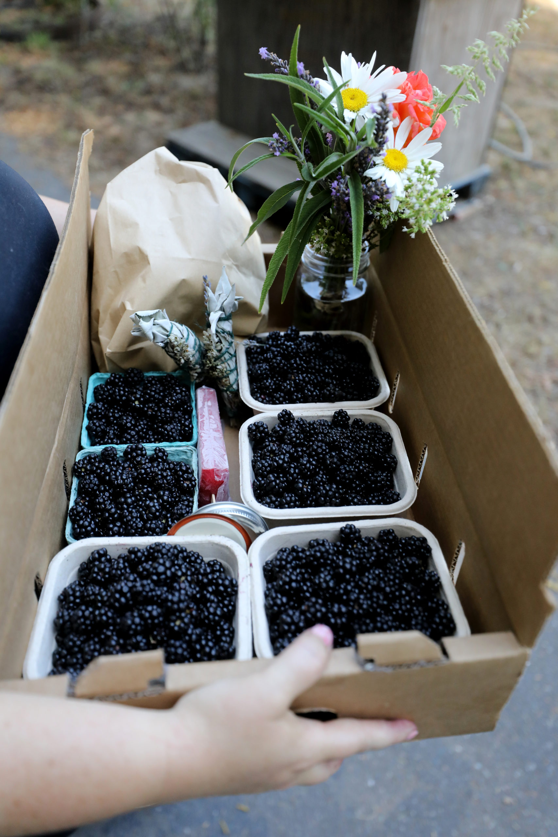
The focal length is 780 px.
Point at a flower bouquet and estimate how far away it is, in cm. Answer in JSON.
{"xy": [359, 166], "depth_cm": 57.3}
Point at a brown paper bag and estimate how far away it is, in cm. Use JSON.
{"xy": [168, 255], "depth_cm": 64.1}
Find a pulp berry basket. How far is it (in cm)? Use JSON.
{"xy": [114, 548], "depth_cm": 54.0}
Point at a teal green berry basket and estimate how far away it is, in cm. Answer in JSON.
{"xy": [172, 456], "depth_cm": 61.8}
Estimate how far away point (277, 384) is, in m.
0.668
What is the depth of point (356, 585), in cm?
51.8
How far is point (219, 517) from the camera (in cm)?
55.5
